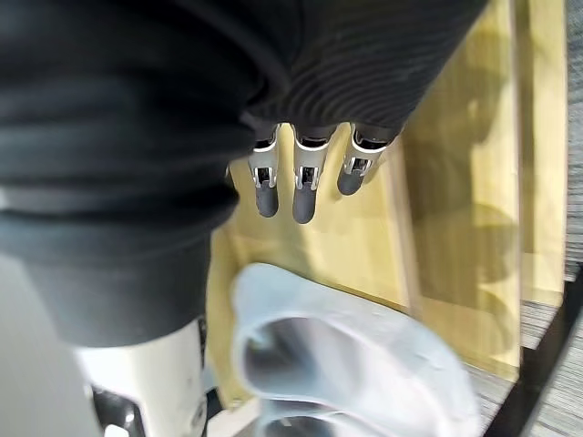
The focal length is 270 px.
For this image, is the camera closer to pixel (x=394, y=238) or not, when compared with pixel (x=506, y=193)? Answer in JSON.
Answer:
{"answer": true}
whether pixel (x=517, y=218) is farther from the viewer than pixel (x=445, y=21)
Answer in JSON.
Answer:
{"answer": true}
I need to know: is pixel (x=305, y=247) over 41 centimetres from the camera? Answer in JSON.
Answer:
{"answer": false}
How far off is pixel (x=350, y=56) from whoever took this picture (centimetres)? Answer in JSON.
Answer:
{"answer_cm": 5.5}
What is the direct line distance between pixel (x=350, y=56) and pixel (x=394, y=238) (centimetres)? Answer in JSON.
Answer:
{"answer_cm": 11.7}
